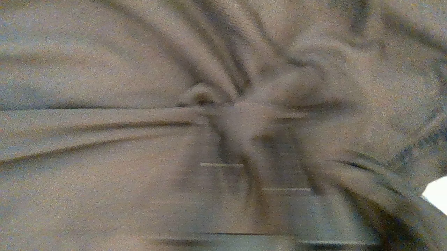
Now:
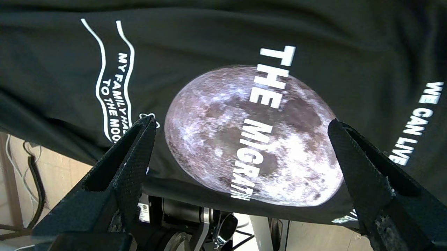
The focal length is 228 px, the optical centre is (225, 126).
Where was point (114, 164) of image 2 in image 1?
on the gripper
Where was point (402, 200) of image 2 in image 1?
on the gripper
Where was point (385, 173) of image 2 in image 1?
on the gripper
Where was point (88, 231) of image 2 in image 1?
on the gripper
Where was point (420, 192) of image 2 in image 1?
on the gripper
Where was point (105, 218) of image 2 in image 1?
on the gripper
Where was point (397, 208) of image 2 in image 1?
on the gripper
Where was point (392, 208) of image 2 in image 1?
on the gripper
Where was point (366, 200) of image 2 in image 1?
on the gripper
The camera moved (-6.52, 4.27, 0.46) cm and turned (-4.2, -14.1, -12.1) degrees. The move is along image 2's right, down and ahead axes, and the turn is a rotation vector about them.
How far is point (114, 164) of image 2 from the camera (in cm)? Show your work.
Same point in image 1: it moves with the camera, so can't triangulate
Depth ≈ 8.2 cm
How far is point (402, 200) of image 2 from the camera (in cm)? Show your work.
Same point in image 1: it moves with the camera, so can't triangulate
Depth ≈ 6.7 cm
